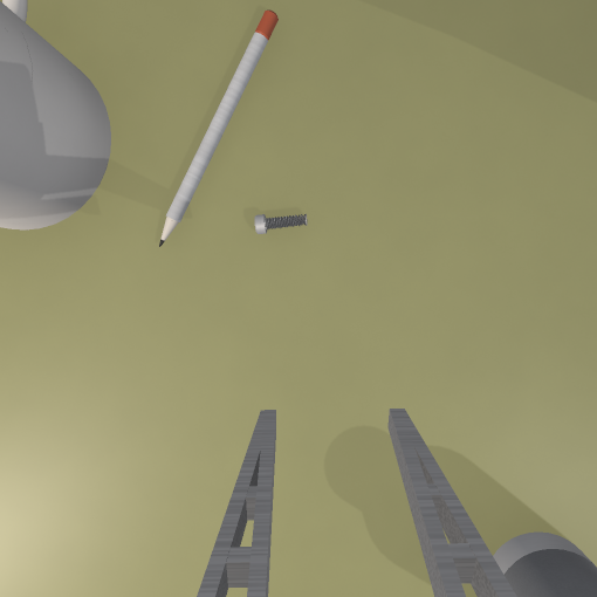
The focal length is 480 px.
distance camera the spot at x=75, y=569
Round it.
25 centimeters.
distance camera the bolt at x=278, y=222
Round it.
23 centimeters.
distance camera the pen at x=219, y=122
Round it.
23 centimeters.
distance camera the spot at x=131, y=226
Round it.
24 centimeters.
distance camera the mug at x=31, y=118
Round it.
18 centimeters.
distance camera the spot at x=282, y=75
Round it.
23 centimeters.
